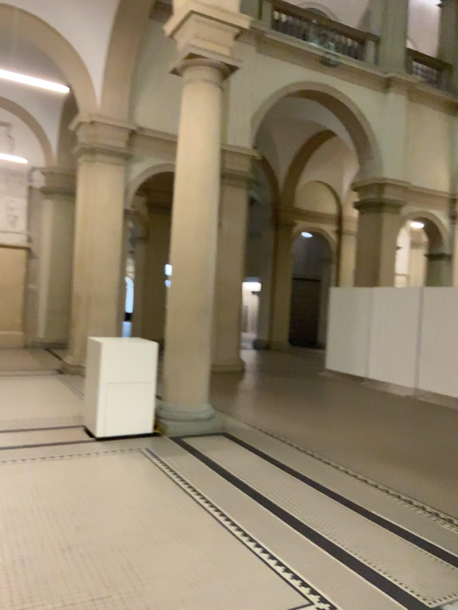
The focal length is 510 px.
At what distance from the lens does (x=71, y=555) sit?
2.88 metres

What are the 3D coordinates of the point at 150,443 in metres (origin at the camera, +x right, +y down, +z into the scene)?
(-0.78, 1.37, 4.99)

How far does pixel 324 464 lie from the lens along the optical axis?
466cm

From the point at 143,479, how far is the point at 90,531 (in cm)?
93

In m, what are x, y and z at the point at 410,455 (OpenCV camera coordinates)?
(1.75, 1.48, 4.98)

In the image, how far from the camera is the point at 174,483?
13.2 ft

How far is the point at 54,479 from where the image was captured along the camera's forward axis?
13.1 feet

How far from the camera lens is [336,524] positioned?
11.3ft

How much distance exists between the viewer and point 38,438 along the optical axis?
190 inches

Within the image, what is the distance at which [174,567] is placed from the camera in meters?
2.82

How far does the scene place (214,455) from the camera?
15.6 ft

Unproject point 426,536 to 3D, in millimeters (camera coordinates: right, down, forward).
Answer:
(1293, 1530, 3357)

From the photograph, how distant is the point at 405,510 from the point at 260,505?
108 cm

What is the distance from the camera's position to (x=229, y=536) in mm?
3211
